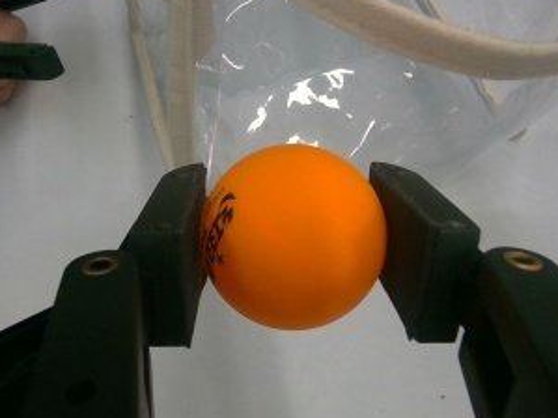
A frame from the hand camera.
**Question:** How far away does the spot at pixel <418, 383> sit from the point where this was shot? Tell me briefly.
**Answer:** Approximately 25.0 cm.

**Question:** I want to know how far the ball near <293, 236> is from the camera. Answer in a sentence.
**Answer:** It's roughly 8.3 cm from the lens.

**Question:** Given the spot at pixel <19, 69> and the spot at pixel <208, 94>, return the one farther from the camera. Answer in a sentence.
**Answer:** It would be the spot at pixel <208, 94>.

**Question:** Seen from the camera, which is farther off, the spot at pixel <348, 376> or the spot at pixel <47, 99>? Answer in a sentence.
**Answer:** I'd go with the spot at pixel <47, 99>.

